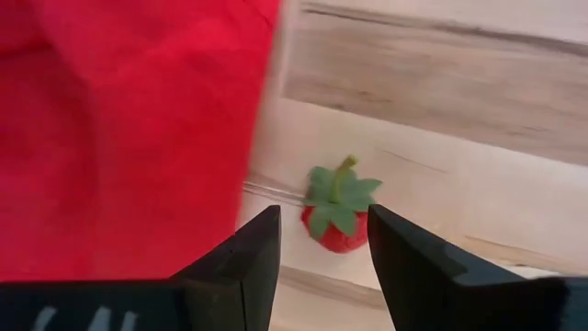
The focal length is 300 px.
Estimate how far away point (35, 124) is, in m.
0.144
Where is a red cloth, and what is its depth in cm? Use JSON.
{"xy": [120, 129], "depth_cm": 9.7}
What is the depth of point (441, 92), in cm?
12.3
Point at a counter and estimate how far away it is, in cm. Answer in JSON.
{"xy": [478, 138], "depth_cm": 12.8}
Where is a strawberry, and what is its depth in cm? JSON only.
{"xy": [335, 221], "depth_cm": 11.6}
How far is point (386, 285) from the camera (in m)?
0.088
